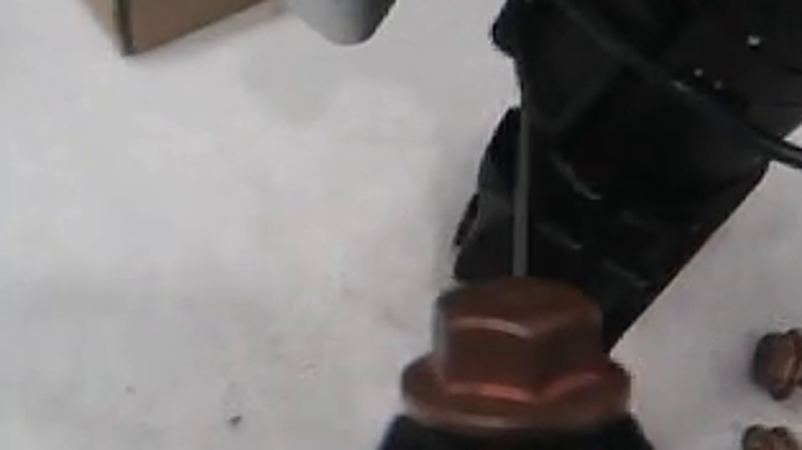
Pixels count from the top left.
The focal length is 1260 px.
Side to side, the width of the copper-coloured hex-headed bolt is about 1.7cm.
